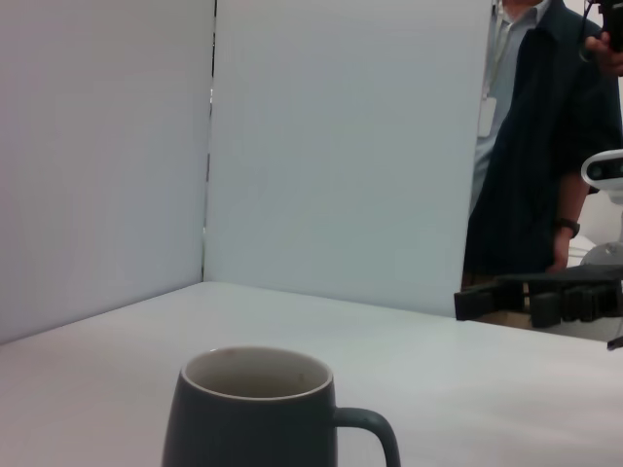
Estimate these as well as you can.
Relative to the camera, the spot at pixel (184, 176) sits at a depth of 852 mm.
From the lens, the spot at pixel (183, 266) is about 880 mm away.
The range from the camera to the spot at pixel (289, 25) is 853 mm.
